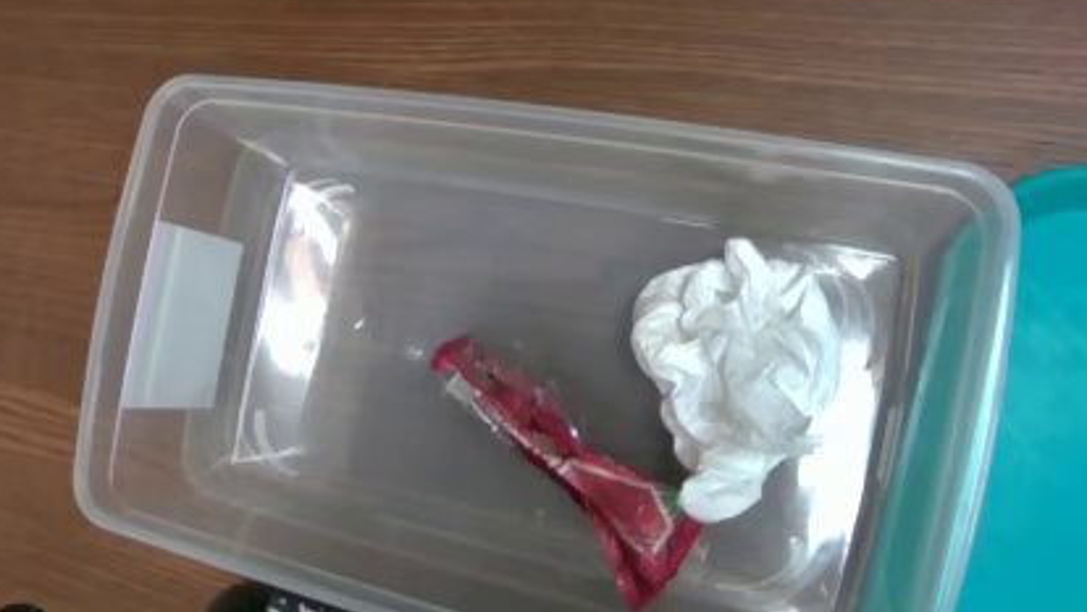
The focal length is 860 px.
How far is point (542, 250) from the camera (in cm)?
39.7
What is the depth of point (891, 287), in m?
0.346
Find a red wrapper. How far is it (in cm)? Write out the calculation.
Pixel: (644, 531)
Edge pixels: (473, 339), (675, 574)
Apparent size = √((675 - 473)² + (574 - 339)²) = 310 px
True size ≈ 13.0 cm
Depth = focal length × true size / apparent size = 860 × 13.0 / 310 = 36.1 cm
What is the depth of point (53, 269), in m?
0.489
